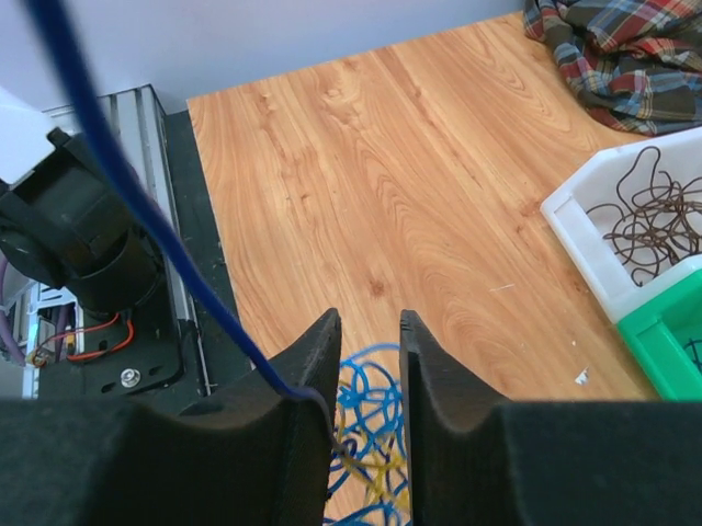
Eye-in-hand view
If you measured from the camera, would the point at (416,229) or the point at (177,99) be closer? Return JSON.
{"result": "point at (416,229)"}

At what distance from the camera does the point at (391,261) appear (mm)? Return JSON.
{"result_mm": 415}

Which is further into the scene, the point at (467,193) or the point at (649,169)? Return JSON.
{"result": "point at (467,193)"}

